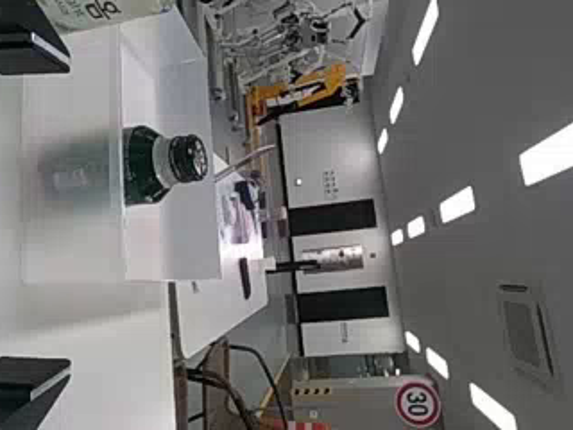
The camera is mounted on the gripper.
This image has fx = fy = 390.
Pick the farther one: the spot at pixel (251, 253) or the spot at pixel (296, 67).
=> The spot at pixel (296, 67)
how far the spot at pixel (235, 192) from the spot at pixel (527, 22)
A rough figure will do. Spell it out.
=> Two hundred ninety-nine centimetres
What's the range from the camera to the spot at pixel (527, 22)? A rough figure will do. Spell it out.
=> Three hundred fifteen centimetres
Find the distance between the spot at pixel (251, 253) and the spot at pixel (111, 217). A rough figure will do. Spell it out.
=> One hundred forty-three centimetres
